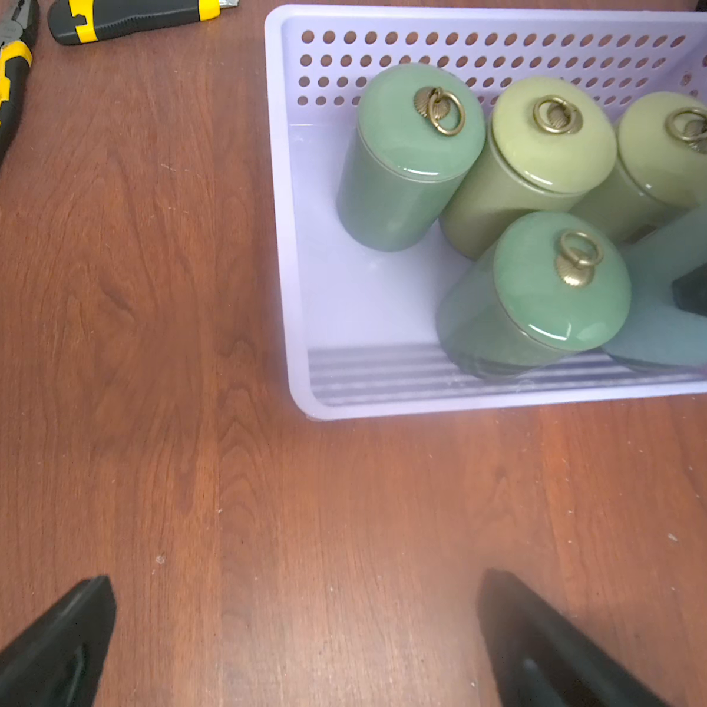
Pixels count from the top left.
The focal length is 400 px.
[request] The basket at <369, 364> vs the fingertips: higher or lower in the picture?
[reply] higher
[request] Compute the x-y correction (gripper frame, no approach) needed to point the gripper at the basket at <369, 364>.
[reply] 5 cm to the right / 4 cm down
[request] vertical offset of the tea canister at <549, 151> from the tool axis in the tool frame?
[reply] 9 cm up
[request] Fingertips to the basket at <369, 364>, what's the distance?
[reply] ~21 cm
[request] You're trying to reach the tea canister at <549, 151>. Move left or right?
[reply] right
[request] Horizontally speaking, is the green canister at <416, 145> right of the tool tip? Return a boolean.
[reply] true
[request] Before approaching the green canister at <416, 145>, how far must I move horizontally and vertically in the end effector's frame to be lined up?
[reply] 7 cm to the right / 9 cm up
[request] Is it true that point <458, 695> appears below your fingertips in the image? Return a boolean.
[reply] true
